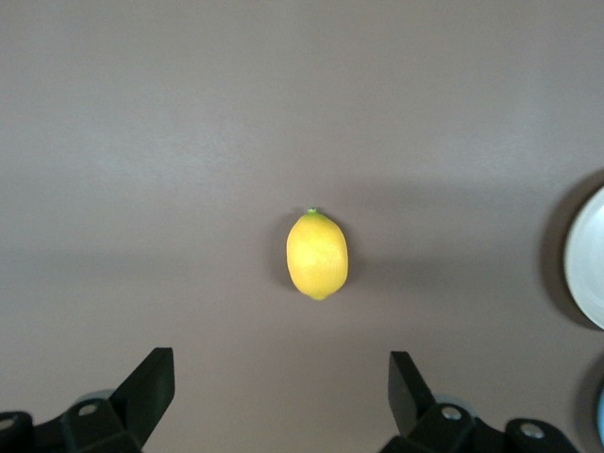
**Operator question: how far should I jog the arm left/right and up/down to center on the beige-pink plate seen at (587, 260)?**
Right by 32.7 centimeters, up by 0.8 centimeters.

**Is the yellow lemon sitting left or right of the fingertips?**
Right.

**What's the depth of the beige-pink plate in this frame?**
About 40.7 centimeters.

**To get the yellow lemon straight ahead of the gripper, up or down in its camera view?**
Up.

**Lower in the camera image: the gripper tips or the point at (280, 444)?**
The point at (280, 444).

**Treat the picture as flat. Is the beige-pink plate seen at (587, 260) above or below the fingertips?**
Above.

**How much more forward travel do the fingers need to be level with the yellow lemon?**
About 19.2 centimeters.

